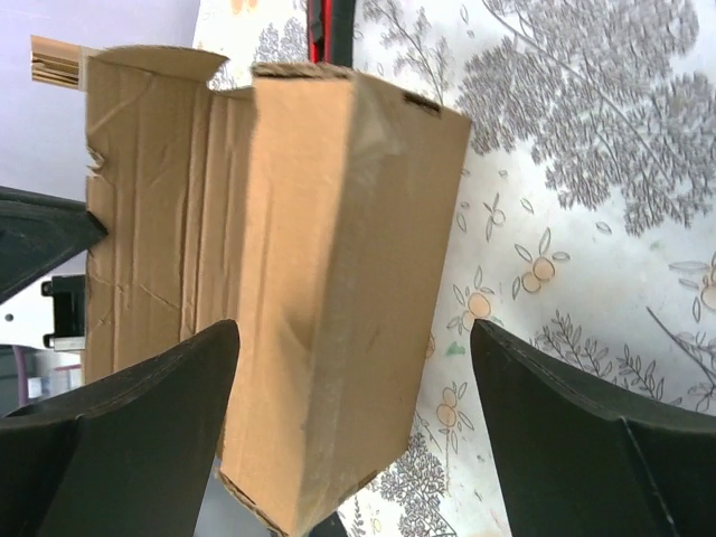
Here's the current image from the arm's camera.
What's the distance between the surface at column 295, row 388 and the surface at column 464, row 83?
159 mm
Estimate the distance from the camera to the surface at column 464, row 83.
209 mm
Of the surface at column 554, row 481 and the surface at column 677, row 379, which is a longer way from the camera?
the surface at column 677, row 379
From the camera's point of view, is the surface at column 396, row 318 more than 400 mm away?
no
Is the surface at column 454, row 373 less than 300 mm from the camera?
yes
